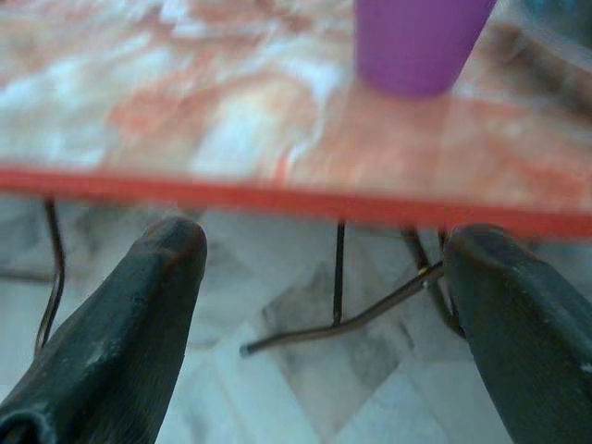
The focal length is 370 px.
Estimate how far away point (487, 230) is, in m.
0.09
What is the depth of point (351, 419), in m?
0.74
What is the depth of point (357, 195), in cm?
15.9
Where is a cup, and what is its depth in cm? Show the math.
Pixel: (420, 42)
Endpoints: (356, 49), (472, 49)
Size in the image = 472 - 356 = 116 px
Real size ≈ 5.6 cm
Depth = focal length × real size / size in the image = 370 × 5.6 / 116 = 17.9 cm
